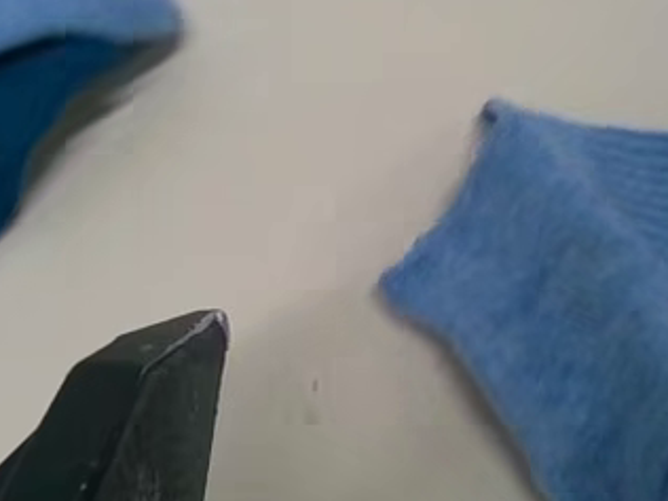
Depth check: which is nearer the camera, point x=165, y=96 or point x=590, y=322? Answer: Point x=590, y=322
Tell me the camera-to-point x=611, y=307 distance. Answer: 5.0 inches
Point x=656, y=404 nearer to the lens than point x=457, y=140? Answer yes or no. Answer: Yes
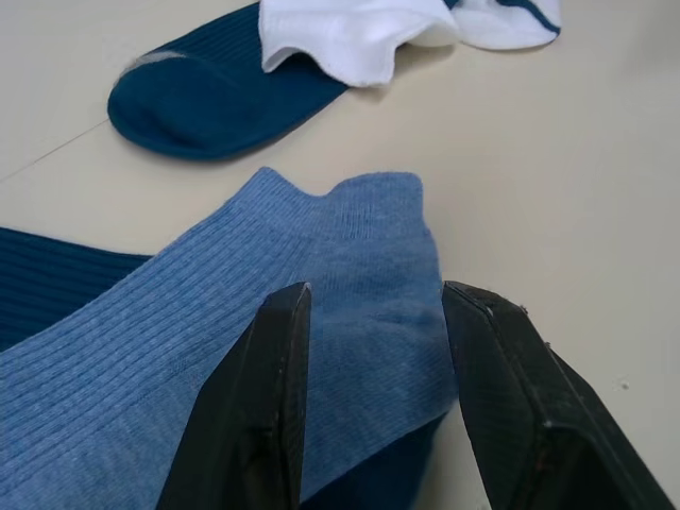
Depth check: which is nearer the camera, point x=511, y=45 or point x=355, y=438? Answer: Point x=355, y=438
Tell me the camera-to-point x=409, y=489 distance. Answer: 3.6 inches
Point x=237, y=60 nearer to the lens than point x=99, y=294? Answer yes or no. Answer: No
